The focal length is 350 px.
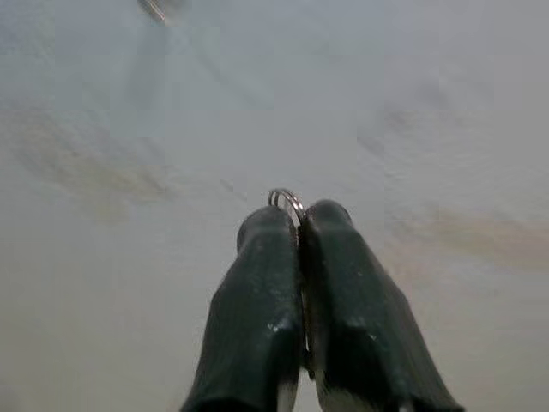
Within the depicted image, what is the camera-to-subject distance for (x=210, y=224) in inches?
9.58

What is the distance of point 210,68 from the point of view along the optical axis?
0.19 metres

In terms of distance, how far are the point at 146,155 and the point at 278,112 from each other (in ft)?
0.32

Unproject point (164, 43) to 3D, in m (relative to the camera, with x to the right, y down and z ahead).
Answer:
(-0.060, -0.086, 0.193)

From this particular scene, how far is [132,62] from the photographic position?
0.20 meters

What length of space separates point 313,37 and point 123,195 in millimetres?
169

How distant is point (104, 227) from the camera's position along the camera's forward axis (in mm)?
270

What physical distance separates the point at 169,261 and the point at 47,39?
0.16m

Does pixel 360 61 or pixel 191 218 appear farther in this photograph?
pixel 191 218

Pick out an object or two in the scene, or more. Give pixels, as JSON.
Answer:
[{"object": "thin silver key ring", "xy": [290, 200]}]

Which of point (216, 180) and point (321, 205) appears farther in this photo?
point (216, 180)

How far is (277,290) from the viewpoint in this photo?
61 millimetres

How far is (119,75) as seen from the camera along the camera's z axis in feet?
0.68

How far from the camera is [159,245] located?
26.4 cm

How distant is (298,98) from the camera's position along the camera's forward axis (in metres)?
0.19

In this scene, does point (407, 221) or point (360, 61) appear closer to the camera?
point (360, 61)

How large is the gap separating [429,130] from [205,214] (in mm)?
148

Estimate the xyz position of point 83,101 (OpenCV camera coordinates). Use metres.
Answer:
(-0.121, -0.062, 0.223)
